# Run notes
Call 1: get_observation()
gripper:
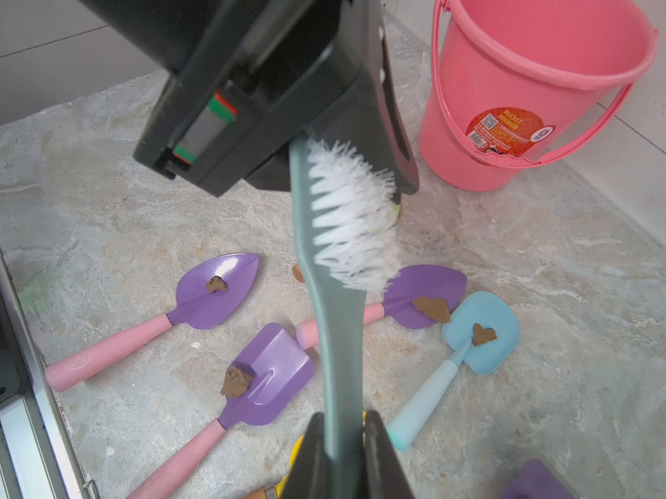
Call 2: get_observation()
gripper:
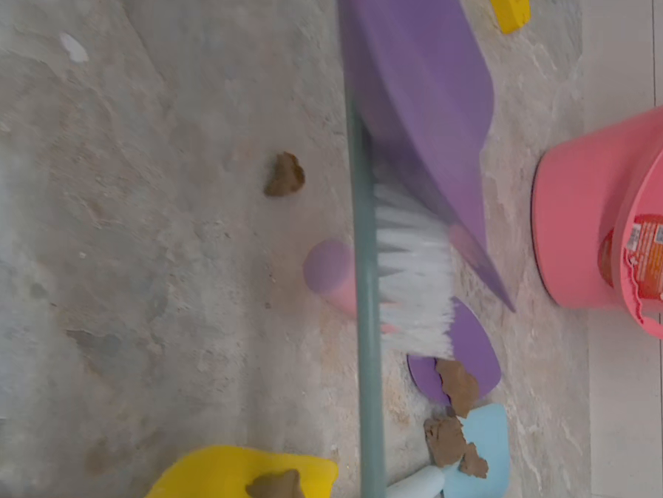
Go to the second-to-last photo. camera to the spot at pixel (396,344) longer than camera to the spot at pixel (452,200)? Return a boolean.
false
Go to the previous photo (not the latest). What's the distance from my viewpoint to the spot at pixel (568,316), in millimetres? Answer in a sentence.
Measured from the camera, the spot at pixel (568,316) is 343 millimetres away.
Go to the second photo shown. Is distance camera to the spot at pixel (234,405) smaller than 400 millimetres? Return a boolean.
true
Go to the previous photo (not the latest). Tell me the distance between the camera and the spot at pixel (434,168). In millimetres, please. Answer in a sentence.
From where the picture was taken, the spot at pixel (434,168) is about 417 millimetres away.
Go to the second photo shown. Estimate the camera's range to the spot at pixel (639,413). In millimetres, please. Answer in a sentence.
Relative to the camera, the spot at pixel (639,413) sits at a depth of 556 millimetres.
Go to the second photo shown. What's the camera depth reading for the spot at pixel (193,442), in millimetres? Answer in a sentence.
The picture puts the spot at pixel (193,442) at a depth of 206 millimetres.
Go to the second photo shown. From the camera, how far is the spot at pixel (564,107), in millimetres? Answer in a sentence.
The spot at pixel (564,107) lies at roughly 587 millimetres from the camera.
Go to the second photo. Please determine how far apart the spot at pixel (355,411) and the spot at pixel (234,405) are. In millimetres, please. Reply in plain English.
Straight-line distance, the spot at pixel (355,411) to the spot at pixel (234,405): 82 millimetres.
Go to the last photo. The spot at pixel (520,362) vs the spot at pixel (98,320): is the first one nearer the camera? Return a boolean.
false
